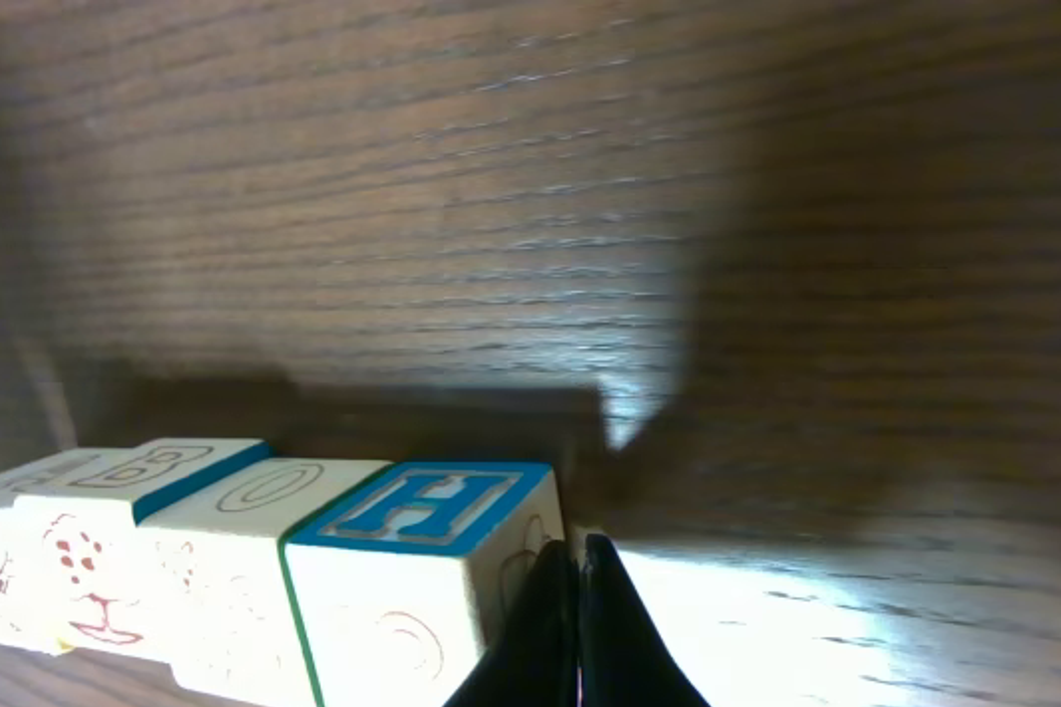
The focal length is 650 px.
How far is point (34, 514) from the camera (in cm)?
10.6
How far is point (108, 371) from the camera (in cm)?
13.8
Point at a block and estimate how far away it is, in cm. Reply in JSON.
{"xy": [415, 556], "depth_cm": 8.1}
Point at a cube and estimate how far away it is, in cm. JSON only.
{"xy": [86, 560], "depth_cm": 10.4}
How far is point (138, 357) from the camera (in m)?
0.134
